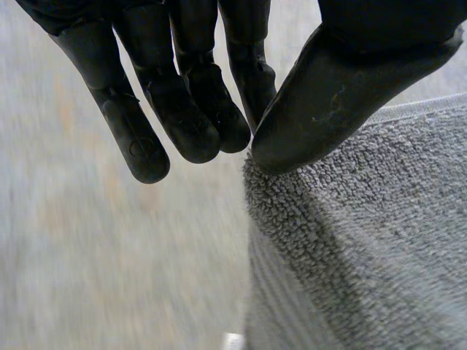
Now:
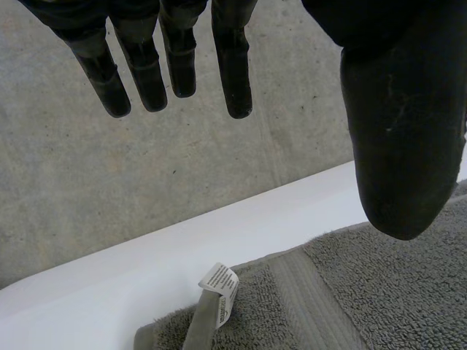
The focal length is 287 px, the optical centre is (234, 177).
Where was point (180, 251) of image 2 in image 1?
out of view
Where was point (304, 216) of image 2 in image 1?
out of view
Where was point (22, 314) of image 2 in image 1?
out of view
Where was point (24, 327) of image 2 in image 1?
out of view
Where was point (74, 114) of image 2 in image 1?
[114, 315]
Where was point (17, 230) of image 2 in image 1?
out of view
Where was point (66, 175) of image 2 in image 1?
out of view
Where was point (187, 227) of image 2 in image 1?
out of view
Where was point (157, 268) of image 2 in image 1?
out of view
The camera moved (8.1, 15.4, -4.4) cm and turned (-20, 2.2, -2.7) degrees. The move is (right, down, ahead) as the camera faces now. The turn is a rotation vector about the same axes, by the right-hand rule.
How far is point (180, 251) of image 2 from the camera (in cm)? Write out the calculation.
Match in image 1: out of view, so can't triangulate
Depth by eye ≈ 42.9 cm
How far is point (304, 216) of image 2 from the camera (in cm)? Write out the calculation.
Match in image 1: out of view, so can't triangulate
Depth by eye ≈ 43.4 cm
